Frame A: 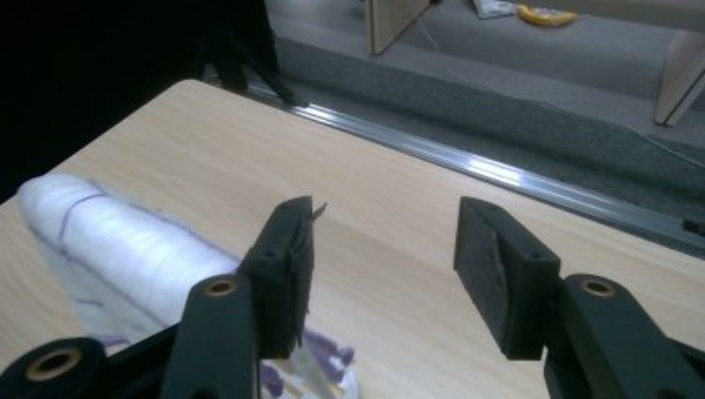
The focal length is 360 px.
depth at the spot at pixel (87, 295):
0.181 metres
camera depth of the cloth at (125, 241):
0.139 metres
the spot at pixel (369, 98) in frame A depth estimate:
1.502 metres
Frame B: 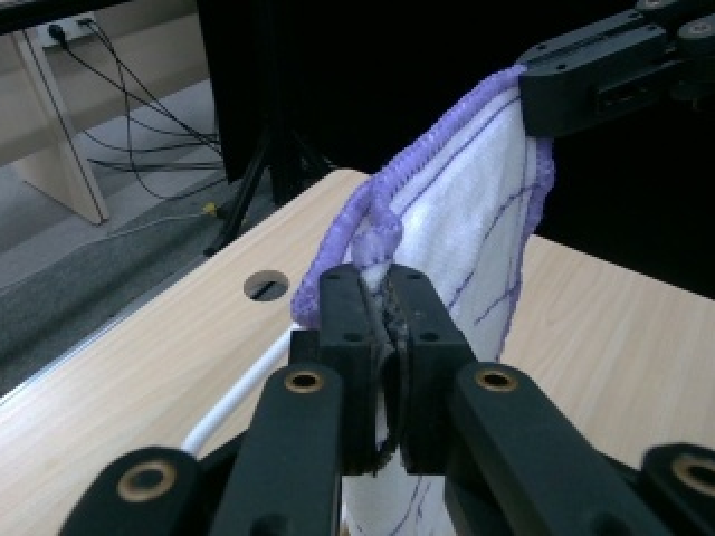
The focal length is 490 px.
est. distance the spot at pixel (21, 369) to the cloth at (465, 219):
1.379 metres
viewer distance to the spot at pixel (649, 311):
0.493 metres
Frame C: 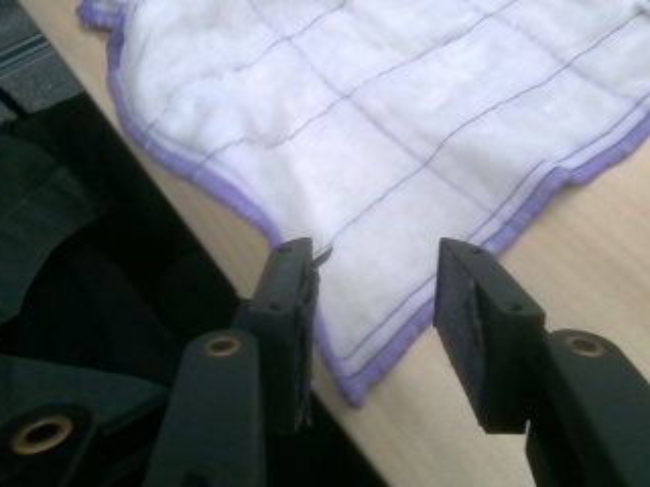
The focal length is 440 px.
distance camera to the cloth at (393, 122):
0.184 metres
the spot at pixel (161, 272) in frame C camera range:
0.279 metres
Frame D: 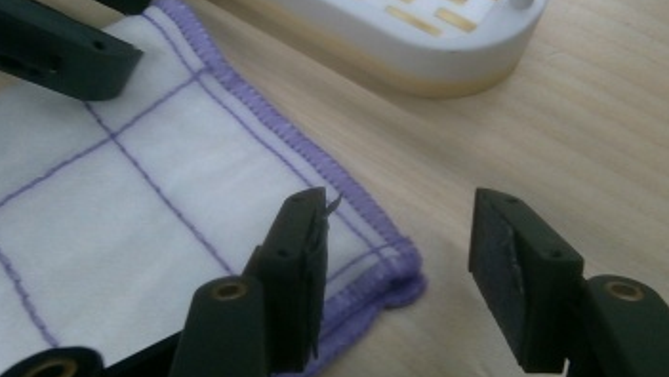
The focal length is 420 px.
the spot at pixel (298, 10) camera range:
0.145 metres
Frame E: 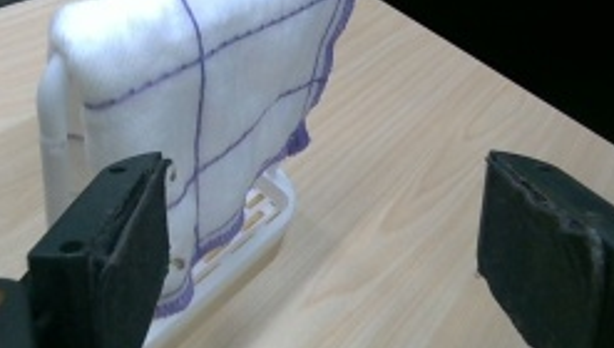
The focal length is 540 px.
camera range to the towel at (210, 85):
0.169 metres
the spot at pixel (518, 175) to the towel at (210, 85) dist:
0.106 metres
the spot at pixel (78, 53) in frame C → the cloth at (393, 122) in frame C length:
0.152 metres
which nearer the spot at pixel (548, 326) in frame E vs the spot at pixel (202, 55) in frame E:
The spot at pixel (548, 326) in frame E
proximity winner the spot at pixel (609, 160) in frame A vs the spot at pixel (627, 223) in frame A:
The spot at pixel (627, 223) in frame A
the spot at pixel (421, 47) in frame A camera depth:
1.700 metres
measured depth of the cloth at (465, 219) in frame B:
0.146 metres
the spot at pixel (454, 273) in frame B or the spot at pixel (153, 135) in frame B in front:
The spot at pixel (454, 273) in frame B
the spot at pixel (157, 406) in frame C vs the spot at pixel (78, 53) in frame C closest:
The spot at pixel (157, 406) in frame C
